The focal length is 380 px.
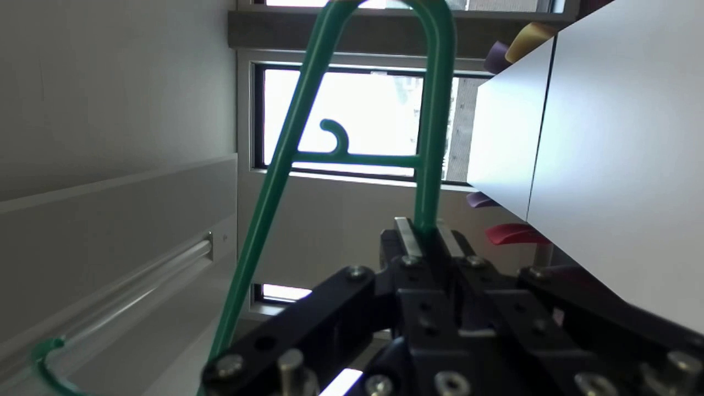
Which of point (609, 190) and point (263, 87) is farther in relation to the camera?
point (263, 87)

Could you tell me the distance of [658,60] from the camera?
846mm

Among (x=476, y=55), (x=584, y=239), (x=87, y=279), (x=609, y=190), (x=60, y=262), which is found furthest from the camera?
(x=476, y=55)

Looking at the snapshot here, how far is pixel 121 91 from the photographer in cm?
206.1

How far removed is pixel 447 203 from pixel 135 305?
8.563ft

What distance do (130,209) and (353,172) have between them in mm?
2324

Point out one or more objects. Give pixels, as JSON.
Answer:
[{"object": "held hanger", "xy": [436, 110]}]

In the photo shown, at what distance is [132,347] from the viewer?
170.4 centimetres

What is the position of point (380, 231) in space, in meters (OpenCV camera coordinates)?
(0.324, 0.328, 3.593)

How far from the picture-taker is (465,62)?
3162mm

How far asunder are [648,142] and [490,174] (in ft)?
4.845

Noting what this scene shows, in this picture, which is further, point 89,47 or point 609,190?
point 89,47

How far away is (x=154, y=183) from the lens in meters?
1.735

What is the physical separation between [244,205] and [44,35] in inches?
89.74

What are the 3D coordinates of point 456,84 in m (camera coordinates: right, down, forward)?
(1.015, -1.046, 3.481)

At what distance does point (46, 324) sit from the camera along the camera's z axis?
125.6cm

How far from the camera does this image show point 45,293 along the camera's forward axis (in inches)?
48.96

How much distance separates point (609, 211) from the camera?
3.225 ft
